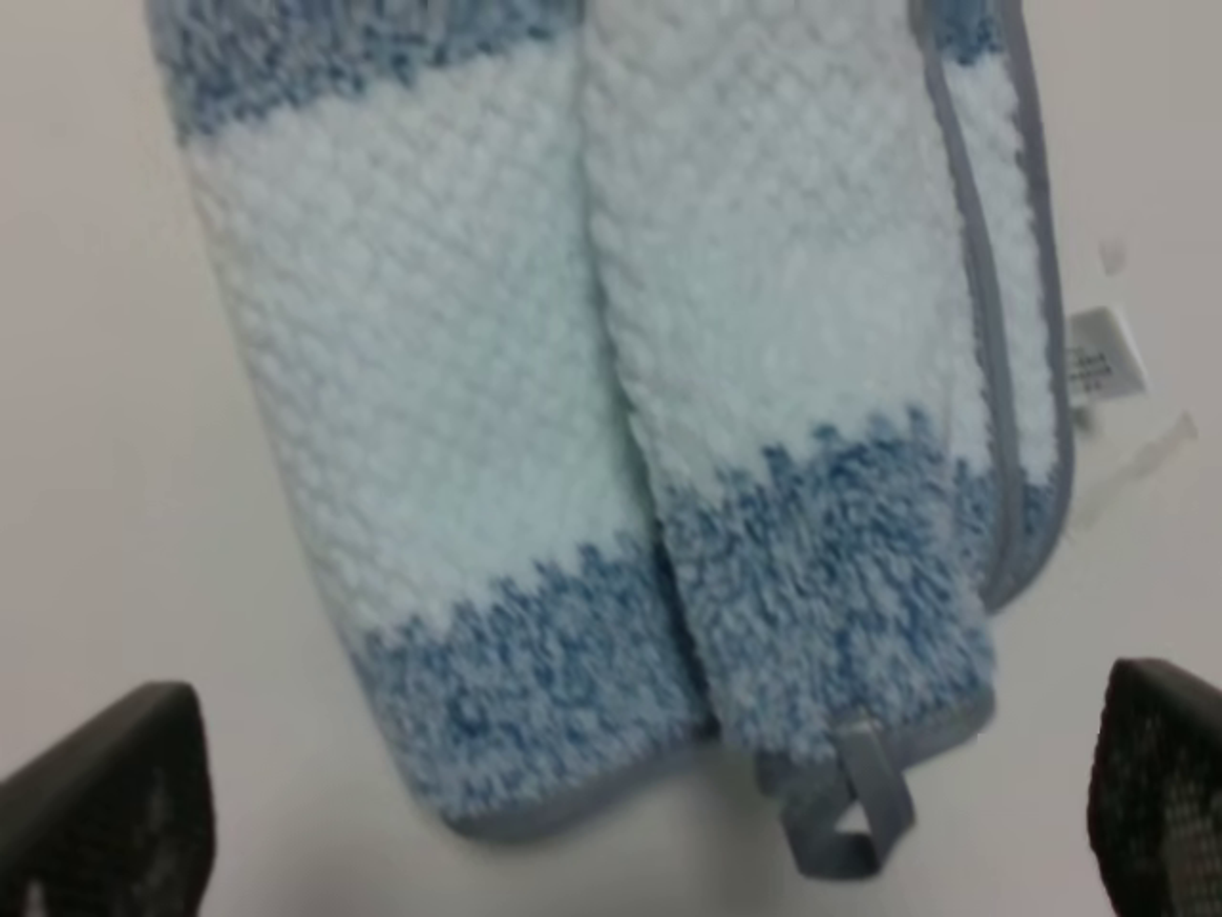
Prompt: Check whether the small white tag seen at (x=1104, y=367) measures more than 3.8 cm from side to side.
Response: No.

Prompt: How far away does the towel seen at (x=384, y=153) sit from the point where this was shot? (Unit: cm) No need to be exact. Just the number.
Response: 20

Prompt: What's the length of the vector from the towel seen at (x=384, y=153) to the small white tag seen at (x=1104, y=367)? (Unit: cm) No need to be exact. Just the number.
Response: 16

